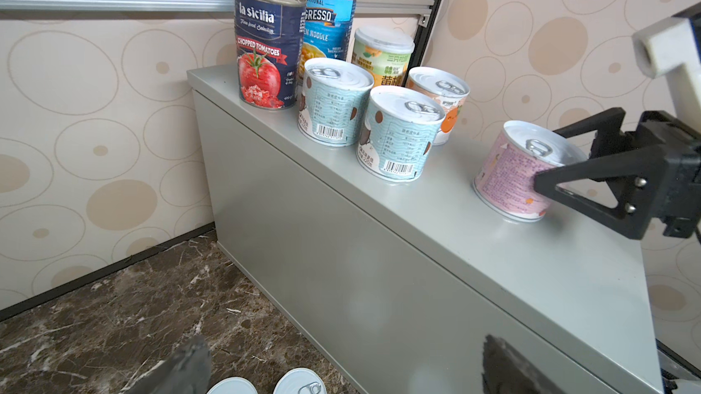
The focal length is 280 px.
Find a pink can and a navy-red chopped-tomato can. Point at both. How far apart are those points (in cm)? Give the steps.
Pink can: pixel (512, 173), depth ≈ 24.9 cm
Navy-red chopped-tomato can: pixel (268, 44), depth ≈ 28.8 cm
Difference across the image ≈ 26.2 cm
Depth difference = 28.8 − 24.9 = 3.9 cm
Straight-line distance = √(difference across the image² + depth difference²) = √(26.2² + 3.9²) = 26.5 cm
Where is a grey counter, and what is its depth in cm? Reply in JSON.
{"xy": [512, 273], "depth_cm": 21.9}
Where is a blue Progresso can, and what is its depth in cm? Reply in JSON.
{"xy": [326, 18], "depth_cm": 34.6}
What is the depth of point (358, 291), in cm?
33.1
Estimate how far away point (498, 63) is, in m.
0.691
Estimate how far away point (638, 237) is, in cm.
21.2
